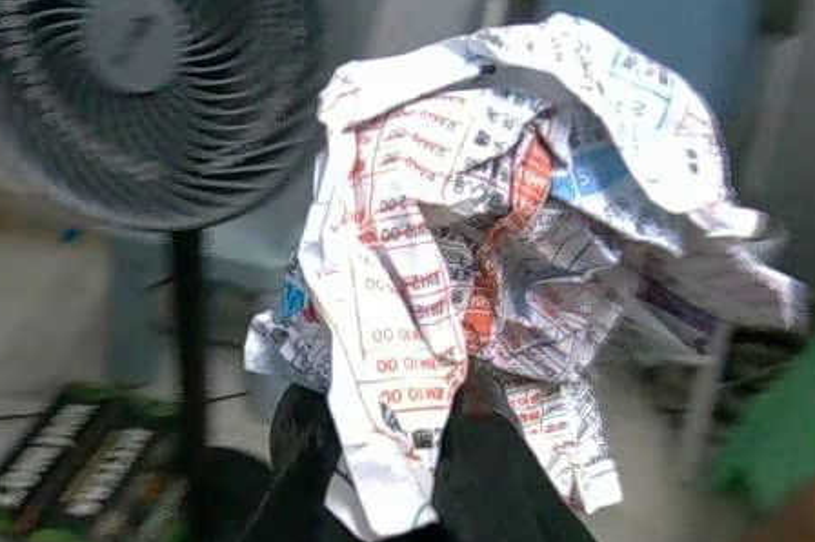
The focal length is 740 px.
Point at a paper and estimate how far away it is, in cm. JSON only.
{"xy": [524, 180], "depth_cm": 8.3}
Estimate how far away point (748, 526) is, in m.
1.017
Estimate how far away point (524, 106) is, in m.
0.082
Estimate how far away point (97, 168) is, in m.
0.510
